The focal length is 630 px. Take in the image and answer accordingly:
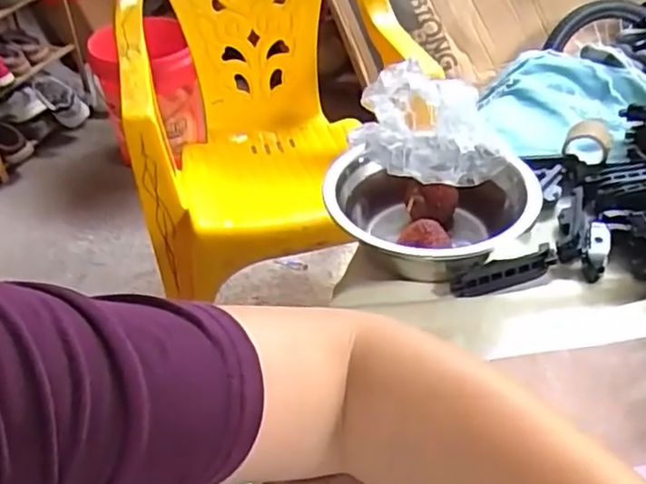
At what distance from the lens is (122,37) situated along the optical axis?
50.60 inches

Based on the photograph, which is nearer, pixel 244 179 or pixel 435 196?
pixel 435 196

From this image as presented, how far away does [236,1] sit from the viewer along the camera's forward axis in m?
1.41

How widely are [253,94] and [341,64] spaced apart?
124.9 centimetres

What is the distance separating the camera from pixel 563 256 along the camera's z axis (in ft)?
1.39

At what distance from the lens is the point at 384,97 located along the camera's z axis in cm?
44.8

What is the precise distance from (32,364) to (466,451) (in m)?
0.17

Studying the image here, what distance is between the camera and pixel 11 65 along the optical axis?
2.16 meters

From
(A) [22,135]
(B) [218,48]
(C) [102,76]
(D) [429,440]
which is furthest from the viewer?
(A) [22,135]

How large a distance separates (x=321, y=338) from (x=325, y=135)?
1.20m

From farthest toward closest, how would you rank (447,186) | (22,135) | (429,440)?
(22,135)
(447,186)
(429,440)

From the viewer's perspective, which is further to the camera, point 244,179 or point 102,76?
point 102,76

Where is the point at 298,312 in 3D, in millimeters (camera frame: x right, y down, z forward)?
(-12, 34, 311)

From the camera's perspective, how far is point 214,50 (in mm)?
1434

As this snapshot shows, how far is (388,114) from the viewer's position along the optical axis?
460mm

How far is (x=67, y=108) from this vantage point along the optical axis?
2249mm

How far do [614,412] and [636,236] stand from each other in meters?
0.14

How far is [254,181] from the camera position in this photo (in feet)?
4.81

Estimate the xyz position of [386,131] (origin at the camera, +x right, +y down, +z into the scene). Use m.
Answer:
(0.046, -0.081, 0.466)

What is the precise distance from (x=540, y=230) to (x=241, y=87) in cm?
113.0

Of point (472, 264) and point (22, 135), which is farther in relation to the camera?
point (22, 135)

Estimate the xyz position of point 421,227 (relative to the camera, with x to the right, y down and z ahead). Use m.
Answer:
(0.063, -0.009, 0.407)

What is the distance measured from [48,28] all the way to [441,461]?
2.57 meters
